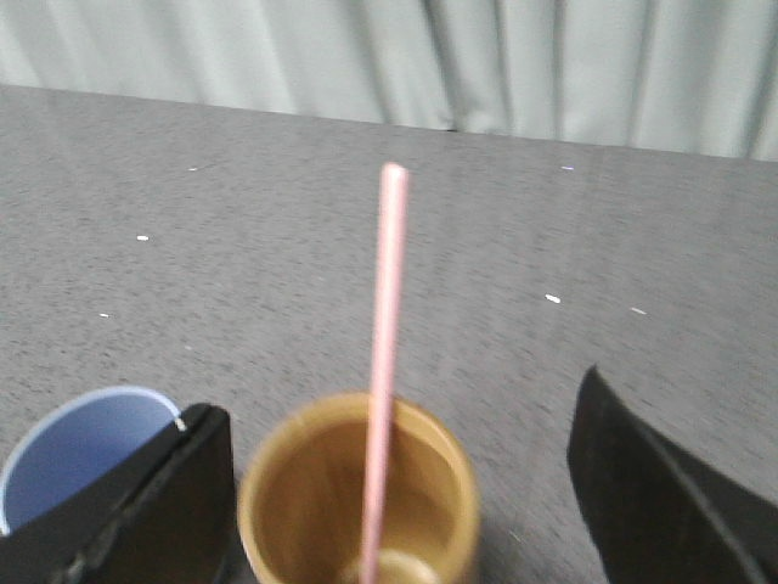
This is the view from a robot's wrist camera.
Vertically, in the gripper's view, how far is the bamboo holder at 358,494 from the jaws' center line in millimeters?
113 mm down
Compute the depth of the bamboo holder at 358,494 in camera coordinates. (Unit: millimeters)
about 267 mm
quick check: the bamboo holder at 358,494 left or right of the tool tip
left
